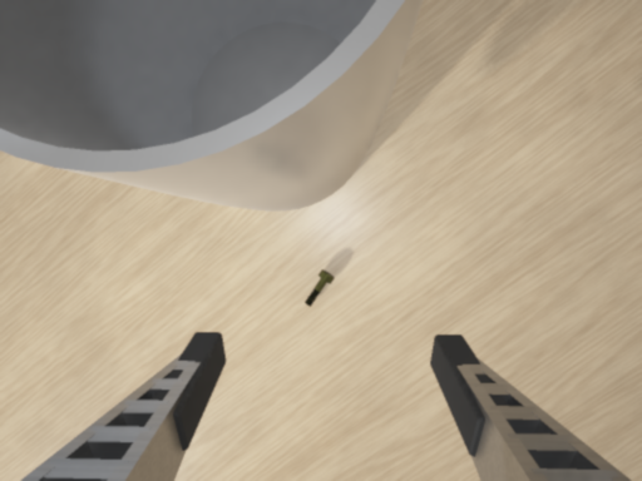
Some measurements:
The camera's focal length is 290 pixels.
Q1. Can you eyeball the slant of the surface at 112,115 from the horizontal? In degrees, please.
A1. 89

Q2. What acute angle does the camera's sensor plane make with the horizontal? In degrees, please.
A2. 5

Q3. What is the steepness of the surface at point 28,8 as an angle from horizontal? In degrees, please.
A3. 90

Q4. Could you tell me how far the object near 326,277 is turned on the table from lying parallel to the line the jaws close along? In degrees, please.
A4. 56

